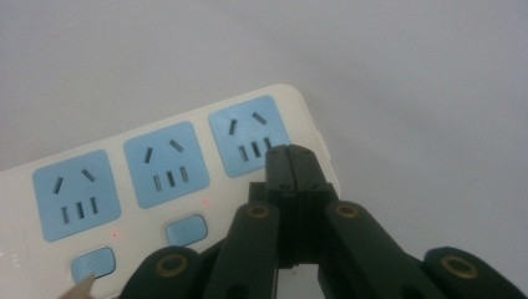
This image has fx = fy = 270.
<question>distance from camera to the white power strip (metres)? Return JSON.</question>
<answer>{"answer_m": 0.121}</answer>
